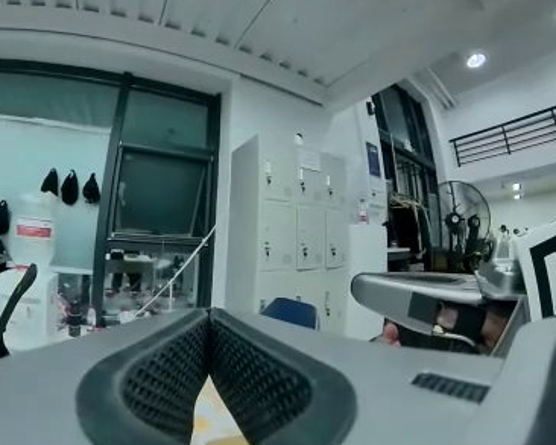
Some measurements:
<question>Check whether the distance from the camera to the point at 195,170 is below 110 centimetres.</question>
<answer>No</answer>
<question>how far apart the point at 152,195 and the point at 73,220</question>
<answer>Approx. 80 centimetres</answer>
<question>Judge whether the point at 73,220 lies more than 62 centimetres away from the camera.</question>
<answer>Yes</answer>
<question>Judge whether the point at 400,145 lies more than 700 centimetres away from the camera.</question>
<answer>No</answer>
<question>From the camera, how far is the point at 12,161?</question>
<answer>Approx. 113 centimetres</answer>
